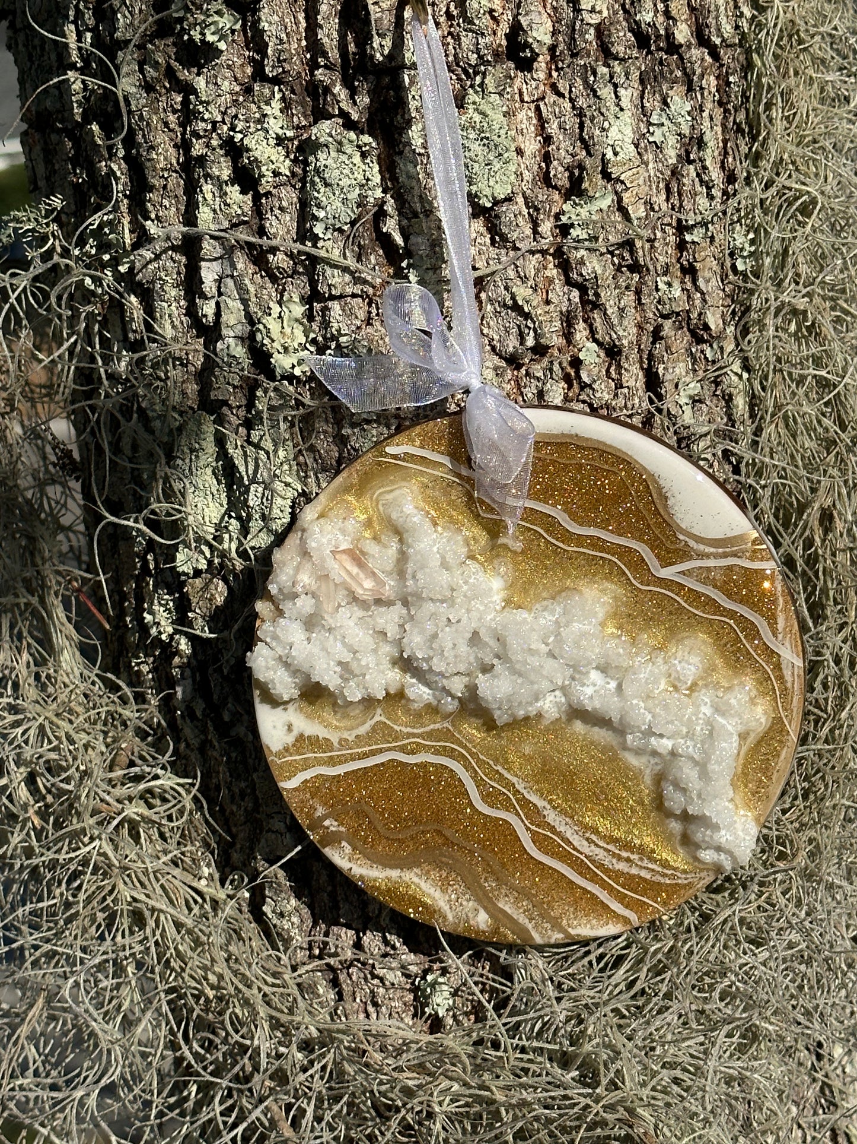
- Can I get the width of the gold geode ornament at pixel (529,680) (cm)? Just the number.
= 10.1
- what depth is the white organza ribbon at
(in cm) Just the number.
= 26.6
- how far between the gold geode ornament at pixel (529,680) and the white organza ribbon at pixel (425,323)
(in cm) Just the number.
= 6.8
